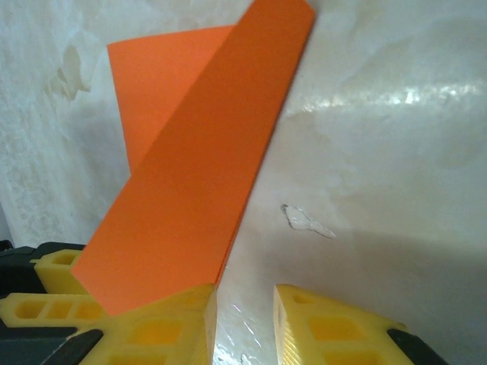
camera range to the thin bright orange paper sheet near [142, 250]: 0.102 metres
alignment offset from the tool axis to the thin bright orange paper sheet near [142, 250]: left 0.035 metres, up 0.008 metres
the stain near [298, 220] vertical alignment error from the gripper axis, hand camera: up 0.026 metres
